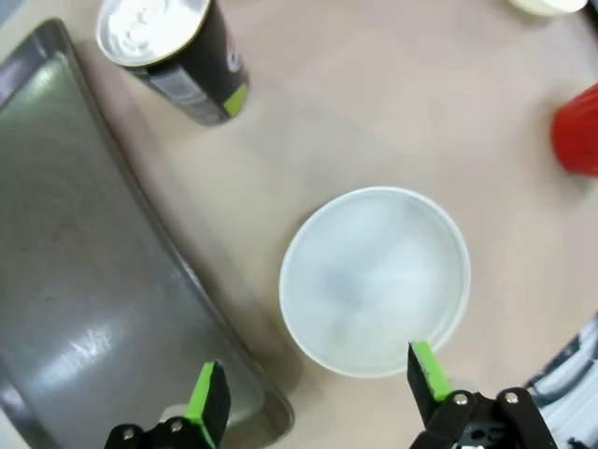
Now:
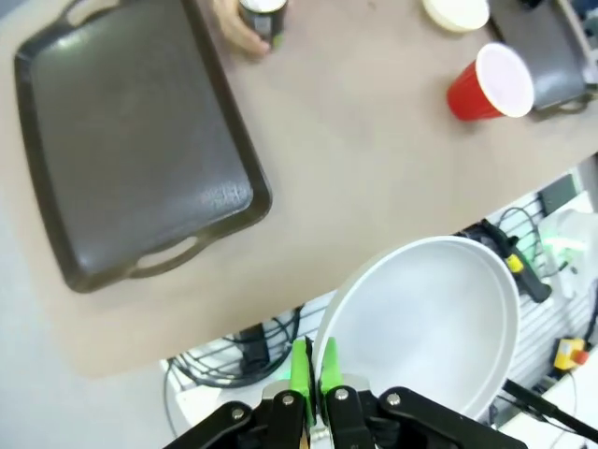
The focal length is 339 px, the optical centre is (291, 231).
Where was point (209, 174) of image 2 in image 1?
hidden
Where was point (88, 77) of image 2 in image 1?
out of view
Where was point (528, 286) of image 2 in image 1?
out of view
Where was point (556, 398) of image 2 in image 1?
out of view
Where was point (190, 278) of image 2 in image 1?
out of view
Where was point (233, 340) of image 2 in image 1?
out of view
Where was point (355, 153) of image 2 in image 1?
[430, 279]
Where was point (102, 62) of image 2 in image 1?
out of view
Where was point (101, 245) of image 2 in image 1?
out of view
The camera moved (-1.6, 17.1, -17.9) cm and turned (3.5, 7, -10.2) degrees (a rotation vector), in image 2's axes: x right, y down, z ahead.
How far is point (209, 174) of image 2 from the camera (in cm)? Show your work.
Match in image 1: hidden, so can't triangulate
Estimated depth ~ 38.3 cm
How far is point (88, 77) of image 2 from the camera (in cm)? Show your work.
Match in image 1: out of view, so can't triangulate
Estimated depth ~ 32.9 cm
